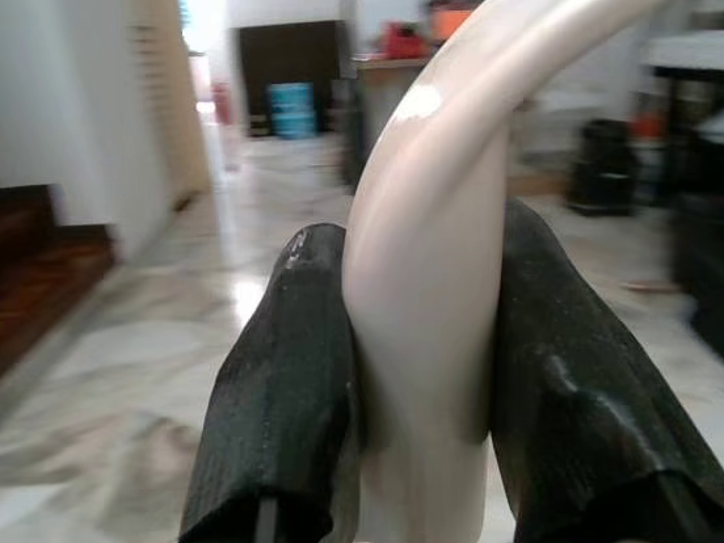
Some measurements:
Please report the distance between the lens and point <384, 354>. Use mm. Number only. 66
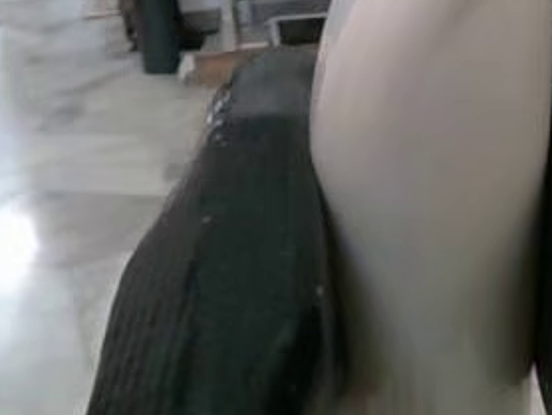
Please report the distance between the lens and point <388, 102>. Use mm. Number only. 59
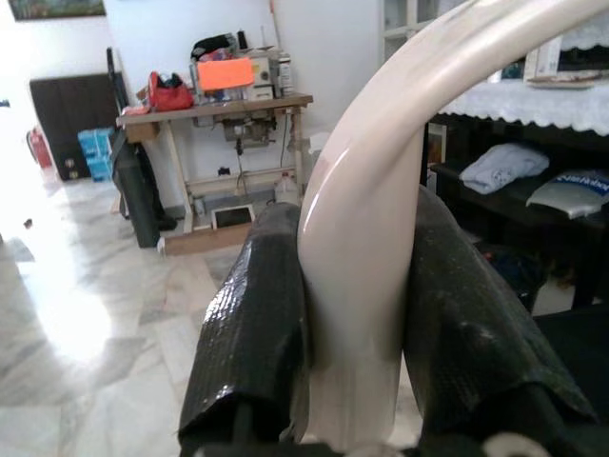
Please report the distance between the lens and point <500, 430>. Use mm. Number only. 82
